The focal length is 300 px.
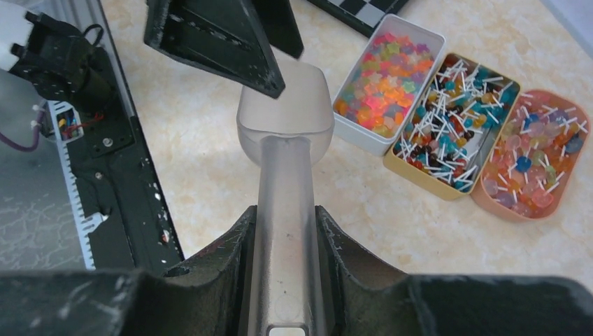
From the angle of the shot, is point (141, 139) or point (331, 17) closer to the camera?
point (141, 139)

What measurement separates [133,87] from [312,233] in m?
0.505

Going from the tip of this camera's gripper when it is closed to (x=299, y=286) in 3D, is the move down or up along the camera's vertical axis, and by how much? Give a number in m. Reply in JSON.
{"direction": "down", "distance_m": 0.021}

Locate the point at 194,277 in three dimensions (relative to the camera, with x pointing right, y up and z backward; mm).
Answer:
(-23, -24, -67)

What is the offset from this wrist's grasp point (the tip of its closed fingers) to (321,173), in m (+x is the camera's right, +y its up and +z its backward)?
(0.040, 0.016, -0.301)

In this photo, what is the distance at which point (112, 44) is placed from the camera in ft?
1.747

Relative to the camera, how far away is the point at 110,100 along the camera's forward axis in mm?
476

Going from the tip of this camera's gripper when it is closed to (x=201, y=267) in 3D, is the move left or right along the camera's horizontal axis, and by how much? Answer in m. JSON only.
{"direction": "left", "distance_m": 0.020}

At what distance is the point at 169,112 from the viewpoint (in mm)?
490

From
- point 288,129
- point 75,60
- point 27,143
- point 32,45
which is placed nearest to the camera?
point 288,129

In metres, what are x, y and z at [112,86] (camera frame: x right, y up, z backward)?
(-0.303, 0.137, -0.491)

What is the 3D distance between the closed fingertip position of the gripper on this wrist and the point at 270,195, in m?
0.020

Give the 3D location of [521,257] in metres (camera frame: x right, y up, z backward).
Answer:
(0.304, -0.118, -0.404)

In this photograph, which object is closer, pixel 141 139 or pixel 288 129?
pixel 288 129

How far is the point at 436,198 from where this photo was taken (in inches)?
17.01

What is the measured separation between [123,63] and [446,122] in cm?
53.9

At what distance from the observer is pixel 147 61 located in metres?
0.519

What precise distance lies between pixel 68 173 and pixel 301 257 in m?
0.498

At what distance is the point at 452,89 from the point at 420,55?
73 mm

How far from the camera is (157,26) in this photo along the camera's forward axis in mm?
165

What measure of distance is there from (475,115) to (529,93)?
0.237ft

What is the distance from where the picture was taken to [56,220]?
443mm

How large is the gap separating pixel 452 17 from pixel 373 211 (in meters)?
0.367

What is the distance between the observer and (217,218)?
439mm

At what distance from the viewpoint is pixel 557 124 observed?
41.1 centimetres

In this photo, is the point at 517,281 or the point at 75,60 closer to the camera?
the point at 517,281

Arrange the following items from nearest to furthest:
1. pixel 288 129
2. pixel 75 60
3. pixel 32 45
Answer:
1. pixel 288 129
2. pixel 32 45
3. pixel 75 60
